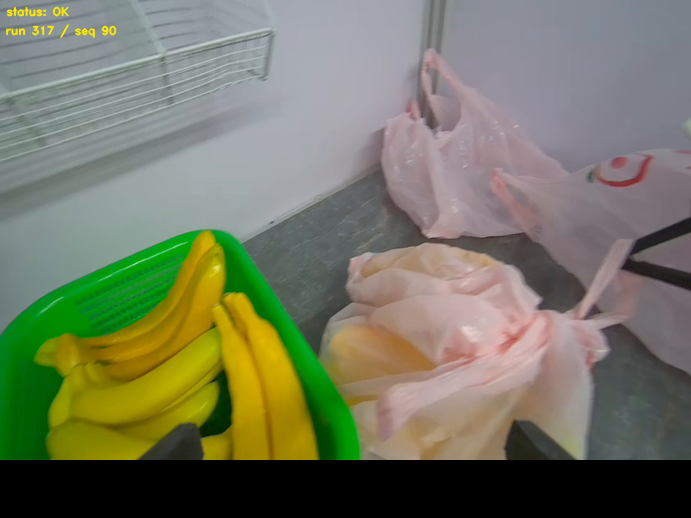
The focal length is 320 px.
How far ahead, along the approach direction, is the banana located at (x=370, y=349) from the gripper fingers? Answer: That'd be 167 mm.
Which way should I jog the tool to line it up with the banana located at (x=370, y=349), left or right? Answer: Confirmed: right.
